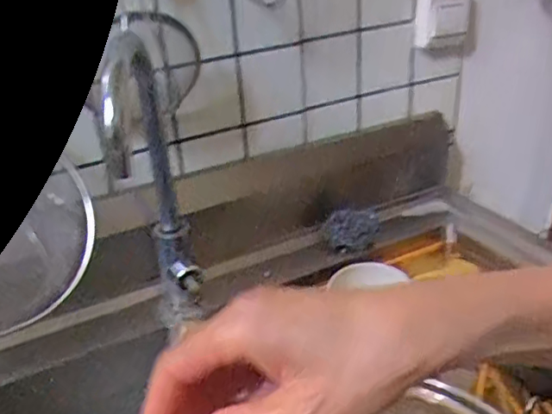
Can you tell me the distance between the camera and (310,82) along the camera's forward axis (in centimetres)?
86.6

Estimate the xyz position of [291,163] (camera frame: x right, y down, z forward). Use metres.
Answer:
(0.024, -0.066, 0.876)

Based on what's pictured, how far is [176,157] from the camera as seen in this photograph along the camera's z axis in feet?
2.694

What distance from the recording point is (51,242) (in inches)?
26.94

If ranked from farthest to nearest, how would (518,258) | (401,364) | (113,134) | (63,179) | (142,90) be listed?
(518,258)
(63,179)
(142,90)
(113,134)
(401,364)

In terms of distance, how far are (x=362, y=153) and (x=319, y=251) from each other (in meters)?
0.176

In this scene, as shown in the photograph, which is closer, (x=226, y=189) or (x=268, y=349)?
(x=268, y=349)

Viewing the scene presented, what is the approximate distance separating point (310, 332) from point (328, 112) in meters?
0.647

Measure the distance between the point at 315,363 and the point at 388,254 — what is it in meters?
0.677

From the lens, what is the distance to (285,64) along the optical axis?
829mm

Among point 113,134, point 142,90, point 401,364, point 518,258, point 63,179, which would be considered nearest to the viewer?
point 401,364

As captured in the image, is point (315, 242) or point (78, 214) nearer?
point (78, 214)

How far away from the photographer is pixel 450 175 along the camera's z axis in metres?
1.005

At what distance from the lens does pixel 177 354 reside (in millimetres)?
241

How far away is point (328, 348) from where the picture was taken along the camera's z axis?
0.229 meters

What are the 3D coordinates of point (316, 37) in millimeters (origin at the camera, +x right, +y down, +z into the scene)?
(55, -232, 794)

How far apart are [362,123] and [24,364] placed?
1.914ft

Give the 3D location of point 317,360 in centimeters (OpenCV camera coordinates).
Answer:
(1.6, 6.0, 22.6)

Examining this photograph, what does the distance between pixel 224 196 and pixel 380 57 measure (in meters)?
0.308

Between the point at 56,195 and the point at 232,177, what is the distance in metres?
0.266

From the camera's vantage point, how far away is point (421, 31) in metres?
0.858

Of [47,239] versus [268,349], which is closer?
[268,349]

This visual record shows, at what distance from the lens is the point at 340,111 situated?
2.844 feet
